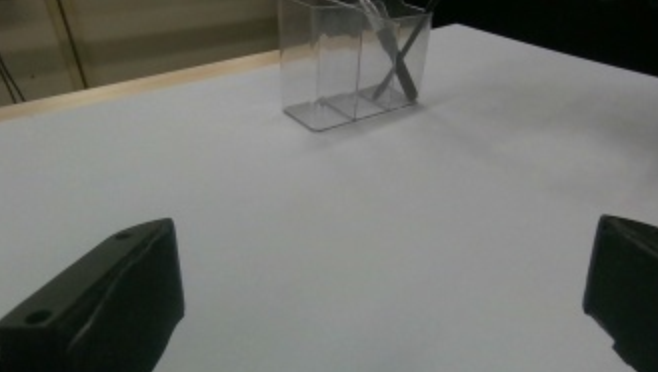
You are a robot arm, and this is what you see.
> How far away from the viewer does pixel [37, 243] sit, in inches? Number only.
9.8
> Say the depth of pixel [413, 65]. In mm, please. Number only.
400
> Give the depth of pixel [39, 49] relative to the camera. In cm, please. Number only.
127.7
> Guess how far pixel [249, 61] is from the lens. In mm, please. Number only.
584
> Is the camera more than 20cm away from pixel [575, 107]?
yes
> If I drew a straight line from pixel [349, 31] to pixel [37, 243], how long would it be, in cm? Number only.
25.4
